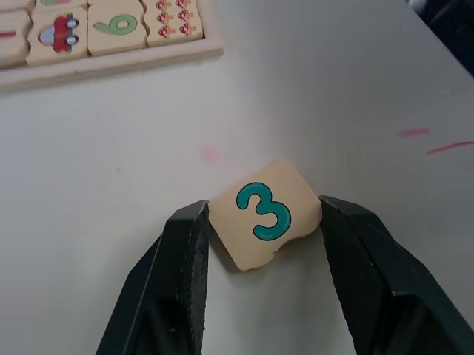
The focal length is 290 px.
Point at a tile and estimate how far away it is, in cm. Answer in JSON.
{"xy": [270, 210], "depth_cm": 10.2}
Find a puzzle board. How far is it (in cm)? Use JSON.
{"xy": [55, 41], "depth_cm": 13.7}
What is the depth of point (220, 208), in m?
0.103
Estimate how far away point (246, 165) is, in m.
0.112
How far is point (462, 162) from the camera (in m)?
0.114
